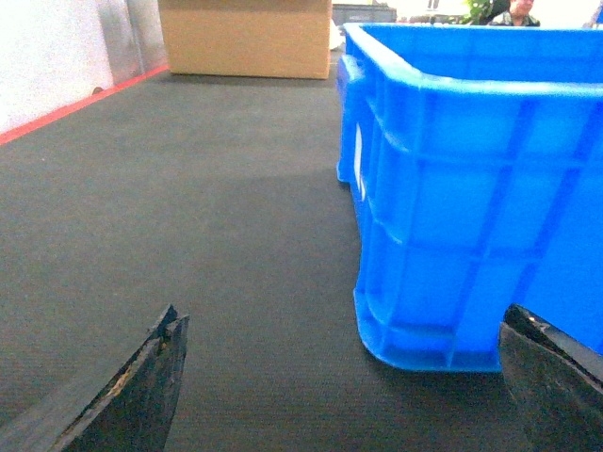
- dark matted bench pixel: <189, 236>
